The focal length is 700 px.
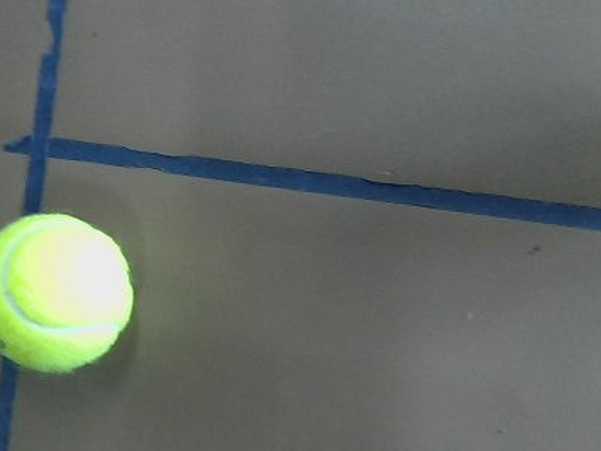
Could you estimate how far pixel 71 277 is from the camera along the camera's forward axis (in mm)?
285

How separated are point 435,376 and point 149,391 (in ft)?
0.454

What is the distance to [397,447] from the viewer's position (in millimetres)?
325

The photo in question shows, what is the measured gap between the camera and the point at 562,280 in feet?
1.048

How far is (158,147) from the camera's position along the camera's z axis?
1.131ft

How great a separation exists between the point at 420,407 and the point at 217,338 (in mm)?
102

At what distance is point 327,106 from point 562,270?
0.133 metres

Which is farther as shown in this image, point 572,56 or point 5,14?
point 5,14

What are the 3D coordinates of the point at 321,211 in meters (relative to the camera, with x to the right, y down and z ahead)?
(0.010, -0.007, 0.334)

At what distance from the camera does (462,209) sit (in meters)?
0.326

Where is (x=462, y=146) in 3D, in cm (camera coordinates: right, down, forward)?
(7.5, -3.7, 32.7)

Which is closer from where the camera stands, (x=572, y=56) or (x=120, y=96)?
(x=572, y=56)

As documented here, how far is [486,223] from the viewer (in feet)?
1.064

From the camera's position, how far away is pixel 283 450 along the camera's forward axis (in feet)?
1.086

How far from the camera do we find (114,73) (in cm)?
34.9

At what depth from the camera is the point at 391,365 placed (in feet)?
1.072

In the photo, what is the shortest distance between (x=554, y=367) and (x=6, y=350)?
242 mm

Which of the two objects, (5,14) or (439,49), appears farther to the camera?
(5,14)

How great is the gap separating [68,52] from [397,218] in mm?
182

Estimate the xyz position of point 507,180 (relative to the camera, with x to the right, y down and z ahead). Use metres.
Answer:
(0.096, -0.021, 0.324)

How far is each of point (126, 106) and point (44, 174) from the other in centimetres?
5.4
